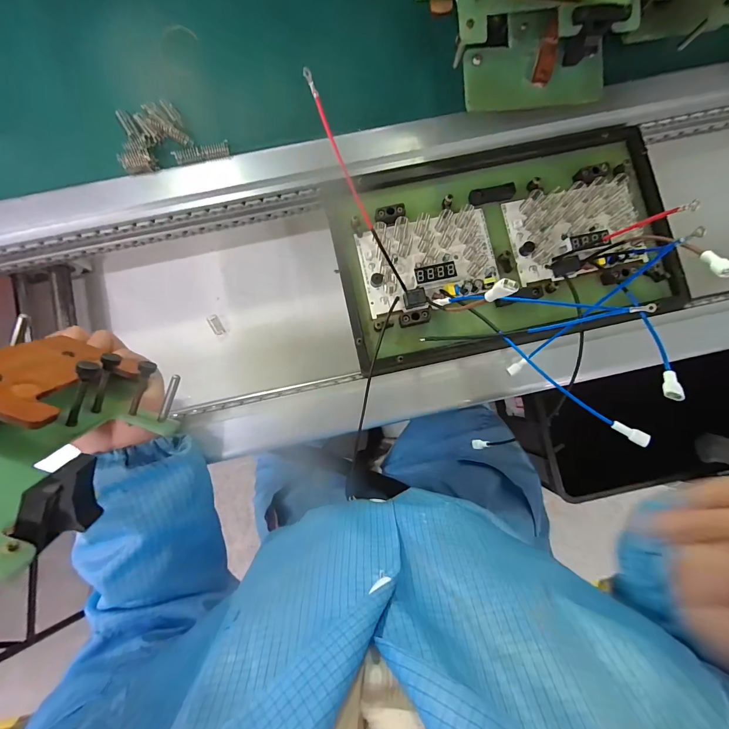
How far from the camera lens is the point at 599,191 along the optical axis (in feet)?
1.141

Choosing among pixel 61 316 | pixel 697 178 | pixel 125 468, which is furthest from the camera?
pixel 697 178

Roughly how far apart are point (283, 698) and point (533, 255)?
39.3 cm

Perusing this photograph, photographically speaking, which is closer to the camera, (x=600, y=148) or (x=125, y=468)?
(x=125, y=468)

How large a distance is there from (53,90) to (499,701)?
23.45 inches

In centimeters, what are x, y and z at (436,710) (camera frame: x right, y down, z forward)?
(3.1, 15.0, 14.8)

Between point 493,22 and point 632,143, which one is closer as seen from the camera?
point 493,22

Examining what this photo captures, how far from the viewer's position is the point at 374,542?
26.5cm

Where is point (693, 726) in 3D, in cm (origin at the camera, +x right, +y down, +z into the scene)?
(14.9, 16.4, 15.5)

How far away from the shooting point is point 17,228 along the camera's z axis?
340 mm

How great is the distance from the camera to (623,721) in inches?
6.62

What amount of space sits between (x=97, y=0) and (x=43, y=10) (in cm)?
5.0

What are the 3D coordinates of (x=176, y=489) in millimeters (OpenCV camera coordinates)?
(-157, 104, 286)

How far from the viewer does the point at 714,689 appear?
0.158m

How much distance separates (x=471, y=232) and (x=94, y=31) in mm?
416

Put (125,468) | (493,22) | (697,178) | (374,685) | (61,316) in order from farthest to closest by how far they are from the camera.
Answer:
(697,178) → (61,316) → (493,22) → (125,468) → (374,685)

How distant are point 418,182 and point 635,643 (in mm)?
399

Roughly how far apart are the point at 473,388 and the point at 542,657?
205 millimetres

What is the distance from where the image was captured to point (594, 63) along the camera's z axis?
1.053 ft

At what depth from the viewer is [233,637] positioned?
0.714 ft

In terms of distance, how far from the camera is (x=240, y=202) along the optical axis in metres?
0.359

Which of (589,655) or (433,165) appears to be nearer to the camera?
(589,655)

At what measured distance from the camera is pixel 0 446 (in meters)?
0.186
